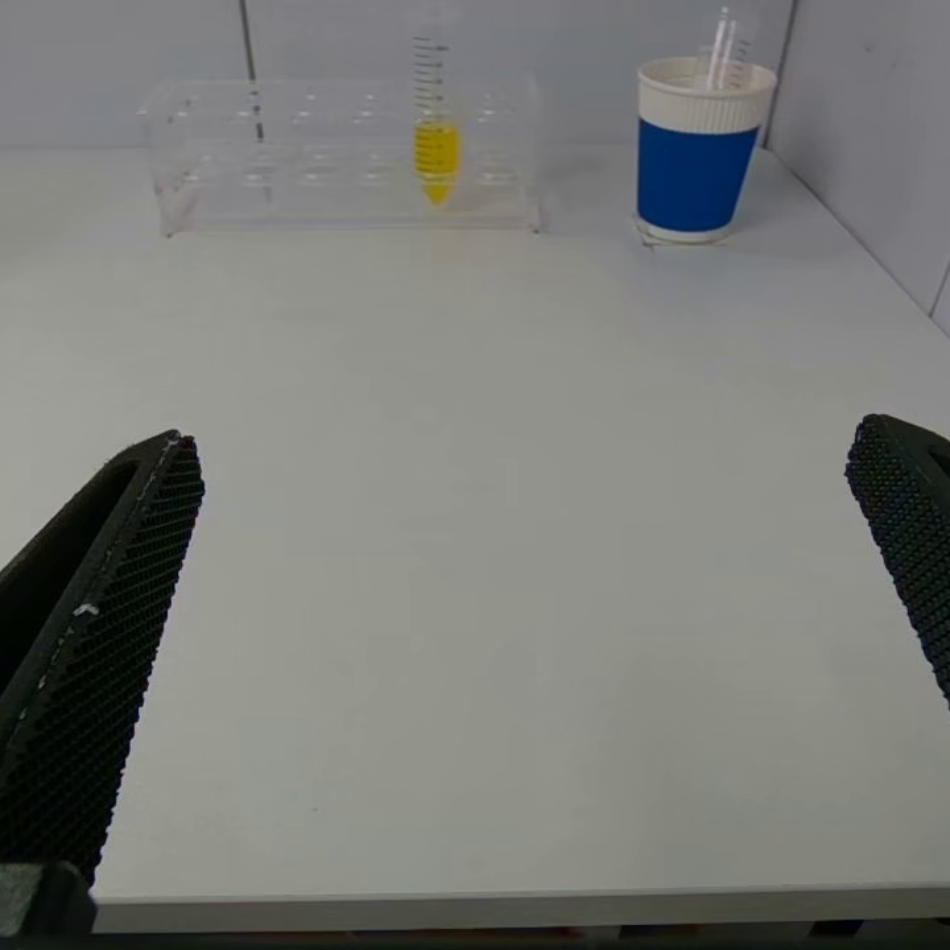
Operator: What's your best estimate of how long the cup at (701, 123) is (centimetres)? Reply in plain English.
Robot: 8.8cm end to end.
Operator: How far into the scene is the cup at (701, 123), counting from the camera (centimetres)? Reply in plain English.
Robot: Approximately 46.9cm.
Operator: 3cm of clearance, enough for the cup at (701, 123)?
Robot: No.
